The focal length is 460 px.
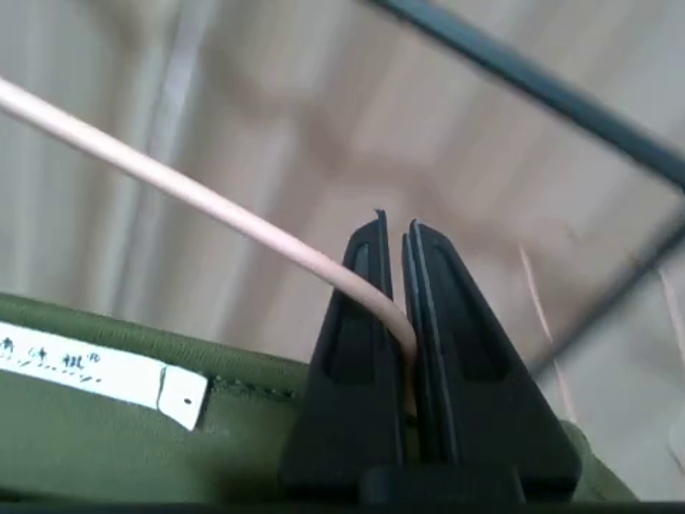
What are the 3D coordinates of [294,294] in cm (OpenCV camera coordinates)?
(-8.4, 6.7, 84.2)

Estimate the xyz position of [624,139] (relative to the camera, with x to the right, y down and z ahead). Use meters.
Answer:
(0.198, -0.083, 0.318)

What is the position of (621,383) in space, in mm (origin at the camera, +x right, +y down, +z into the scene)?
(509, 230, 823)

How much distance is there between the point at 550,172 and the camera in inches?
24.18

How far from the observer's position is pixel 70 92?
2.246 feet

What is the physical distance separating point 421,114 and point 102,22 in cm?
43.5

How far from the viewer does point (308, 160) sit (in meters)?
0.676

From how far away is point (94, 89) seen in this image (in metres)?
0.680

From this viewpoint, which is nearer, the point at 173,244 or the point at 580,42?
the point at 580,42

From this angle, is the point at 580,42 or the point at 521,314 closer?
the point at 580,42

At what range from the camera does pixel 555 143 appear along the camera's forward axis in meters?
0.591

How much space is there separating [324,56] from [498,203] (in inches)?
12.20

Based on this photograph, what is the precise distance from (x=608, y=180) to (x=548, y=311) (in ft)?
0.801

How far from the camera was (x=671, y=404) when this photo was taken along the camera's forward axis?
83.0 centimetres

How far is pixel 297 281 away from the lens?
2.700ft

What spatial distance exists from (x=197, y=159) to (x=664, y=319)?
0.776m

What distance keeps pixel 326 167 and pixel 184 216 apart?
0.275 metres

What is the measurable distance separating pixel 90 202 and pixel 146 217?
0.101 m

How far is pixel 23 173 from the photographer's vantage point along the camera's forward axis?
81.5 centimetres

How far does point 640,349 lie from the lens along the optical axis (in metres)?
0.766
